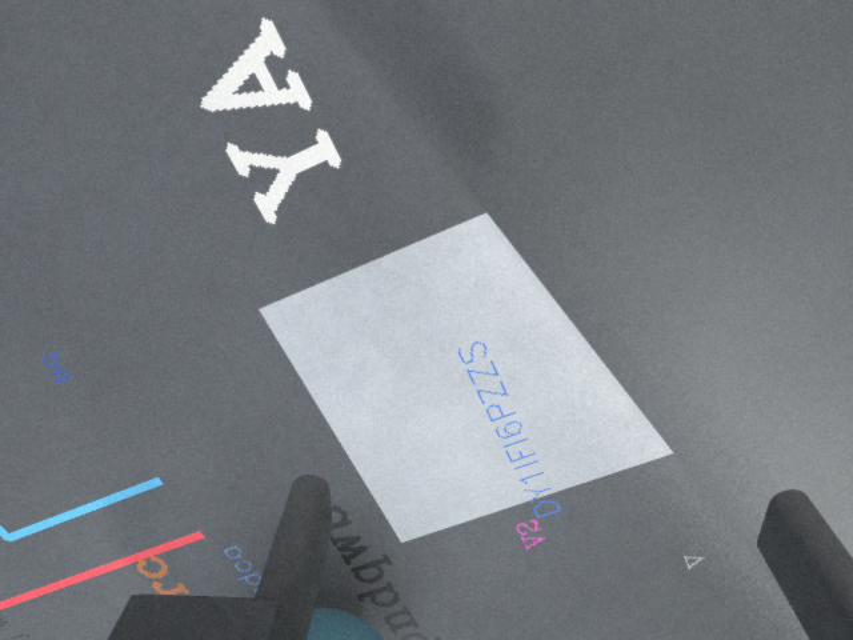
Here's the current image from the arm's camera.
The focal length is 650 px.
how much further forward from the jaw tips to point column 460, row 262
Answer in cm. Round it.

5 centimetres.

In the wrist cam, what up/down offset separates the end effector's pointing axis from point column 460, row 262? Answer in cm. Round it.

2 centimetres up.

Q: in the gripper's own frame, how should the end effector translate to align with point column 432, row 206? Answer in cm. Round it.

2 centimetres to the left, 3 centimetres up.

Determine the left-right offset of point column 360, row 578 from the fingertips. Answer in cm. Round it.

3 centimetres to the left.

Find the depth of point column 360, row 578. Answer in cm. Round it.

16 centimetres.

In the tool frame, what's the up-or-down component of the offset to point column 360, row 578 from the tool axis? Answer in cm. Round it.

6 centimetres down.

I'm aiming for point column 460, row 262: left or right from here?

Left.

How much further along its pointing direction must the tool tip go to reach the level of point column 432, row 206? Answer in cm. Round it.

5 centimetres.

